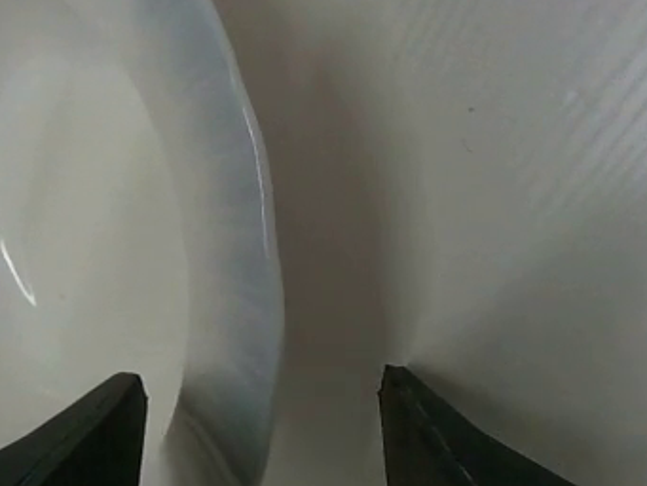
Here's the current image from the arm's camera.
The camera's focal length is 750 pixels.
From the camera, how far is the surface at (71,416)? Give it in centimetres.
11.0 centimetres
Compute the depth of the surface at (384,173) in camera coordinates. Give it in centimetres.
14.8 centimetres
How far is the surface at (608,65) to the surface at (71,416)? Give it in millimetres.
99 millimetres
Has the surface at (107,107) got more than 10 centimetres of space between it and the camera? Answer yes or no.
yes
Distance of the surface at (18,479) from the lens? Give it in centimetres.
8.7 centimetres
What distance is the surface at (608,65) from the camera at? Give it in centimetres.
12.1 centimetres
